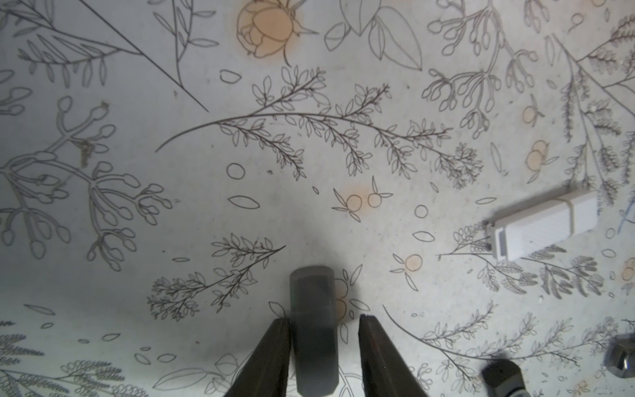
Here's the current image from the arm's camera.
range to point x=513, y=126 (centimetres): 9.9
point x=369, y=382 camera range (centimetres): 8.1
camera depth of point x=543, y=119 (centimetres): 10.1
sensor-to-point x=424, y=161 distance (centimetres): 9.4
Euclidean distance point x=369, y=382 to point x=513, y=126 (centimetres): 11.7
